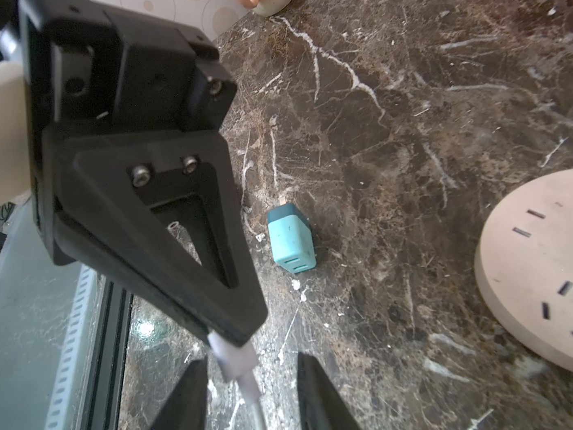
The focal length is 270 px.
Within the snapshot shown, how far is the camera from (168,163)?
0.097m

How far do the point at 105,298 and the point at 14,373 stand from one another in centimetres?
20.3

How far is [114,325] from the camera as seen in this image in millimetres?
318

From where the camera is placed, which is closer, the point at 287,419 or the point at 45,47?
the point at 45,47

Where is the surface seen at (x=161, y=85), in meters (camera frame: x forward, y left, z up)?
(0.093, 0.045, 0.043)

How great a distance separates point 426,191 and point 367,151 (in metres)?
0.065

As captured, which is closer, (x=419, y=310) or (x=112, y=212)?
(x=112, y=212)

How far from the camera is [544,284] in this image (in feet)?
0.525

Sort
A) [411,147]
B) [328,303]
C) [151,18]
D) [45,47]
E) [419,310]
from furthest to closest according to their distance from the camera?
[411,147] → [328,303] → [419,310] → [151,18] → [45,47]

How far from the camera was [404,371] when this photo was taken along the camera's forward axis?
0.191 m

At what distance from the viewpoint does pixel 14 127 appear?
81mm

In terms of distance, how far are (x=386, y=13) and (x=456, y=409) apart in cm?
37.1

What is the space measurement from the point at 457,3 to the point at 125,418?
520mm

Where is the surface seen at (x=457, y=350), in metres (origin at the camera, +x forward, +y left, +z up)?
(0.185, -0.104, -0.079)

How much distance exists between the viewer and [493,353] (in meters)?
0.179

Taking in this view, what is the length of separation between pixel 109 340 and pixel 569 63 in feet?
1.641

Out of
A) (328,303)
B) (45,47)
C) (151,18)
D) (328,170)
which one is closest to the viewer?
(45,47)

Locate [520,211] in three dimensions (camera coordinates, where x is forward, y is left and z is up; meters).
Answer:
(0.178, -0.134, 0.002)

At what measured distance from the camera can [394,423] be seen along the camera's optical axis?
0.595 ft

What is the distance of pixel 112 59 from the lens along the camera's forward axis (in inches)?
3.16

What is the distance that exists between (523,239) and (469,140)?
0.316 ft

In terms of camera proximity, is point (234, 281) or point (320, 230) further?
point (320, 230)

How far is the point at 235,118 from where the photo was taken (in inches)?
15.32
